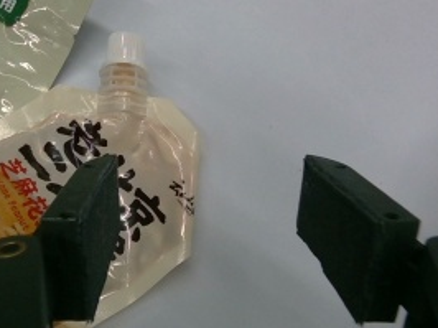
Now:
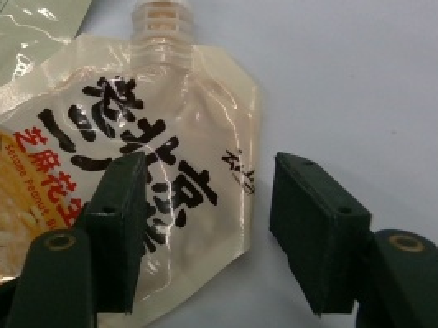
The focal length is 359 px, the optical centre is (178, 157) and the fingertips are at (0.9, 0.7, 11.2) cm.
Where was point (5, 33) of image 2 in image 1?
out of view
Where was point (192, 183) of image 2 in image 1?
[145, 206]
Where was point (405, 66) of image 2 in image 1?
[311, 120]
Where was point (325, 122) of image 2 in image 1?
[250, 161]
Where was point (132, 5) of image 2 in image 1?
[99, 64]
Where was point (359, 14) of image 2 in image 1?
[279, 78]
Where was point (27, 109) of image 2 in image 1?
[9, 144]
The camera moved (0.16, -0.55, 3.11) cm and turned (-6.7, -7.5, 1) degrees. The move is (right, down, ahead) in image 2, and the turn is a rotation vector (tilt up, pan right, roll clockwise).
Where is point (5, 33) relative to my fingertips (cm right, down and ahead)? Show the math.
In image 1: out of view, so can't triangulate
Depth by eye ~ 13.5 cm
Right of the camera = (x - centre x) * depth / focal length = (5 - 178) * 13.5 / 359 = -6.5 cm
Down from the camera = (y - centre y) * depth / focal length = (33 - 157) * 13.5 / 359 = -4.7 cm
From the fingertips = (right, down, depth) - fingertips = (-6.5, -4.7, 13.5) - (0.9, 0.7, 11.2) = (-7.4, -5.4, 2.3) cm
Would closing now pinch that exact spot? no
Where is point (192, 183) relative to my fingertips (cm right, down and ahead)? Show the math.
In image 1: (145, 206)
Lens distortion: small
Corrected for the turn = (145, 206) rotated by (6.7, 7.5, -1) degrees = (193, 164)
Disparity in y = 164 - 183 = -19 px
Pixels from centre = 164 - 157 = 7 px
Depth = (focal length * move down - pixels from centre * move ahead) / disparity = (359 * (-0.55) - 7 * 3.11) / (-19) = (-197.45 - 21.77) / (-19) = -219.22 / (-19) = 11.5 cm
Right of the camera = (x - centre x) * depth / focal length = (192 - 178) * 11.5 / 359 = 0.4 cm
Down from the camera = (y - centre y) * depth / focal length = (183 - 157) * 11.5 / 359 = 0.8 cm
From the fingertips = (right, down, depth) - fingertips = (0.4, 0.8, 11.5) - (0.9, 0.7, 11.2) = (-0.5, 0.1, 0.3) cm
Would closing now pinch that exact spot? yes
